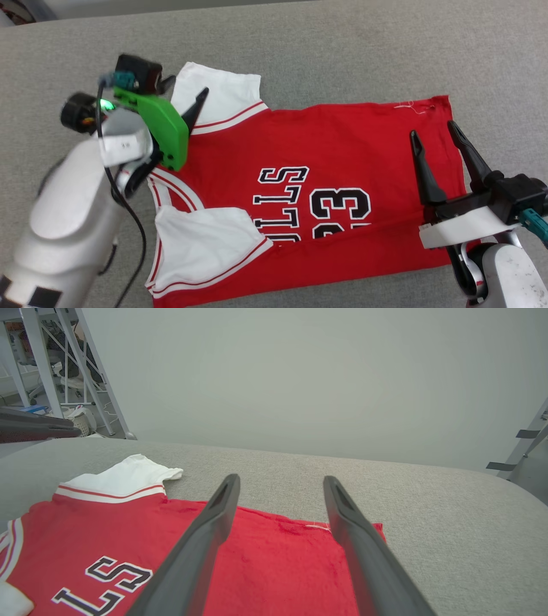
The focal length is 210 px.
Would the basket near (80,419) be farther from the viewpoint than point (76,375)? Reply YES or NO. Answer: NO
Give me the direct distance from point (313,388) to the basket near (80,419). Answer: ~1.282 m
depth of point (55,515) Answer: ~0.243 m
camera to point (313,388) distance pls Answer: ~0.461 m
How far is point (200,428) from me, looking through this camera? Answer: ~0.576 m
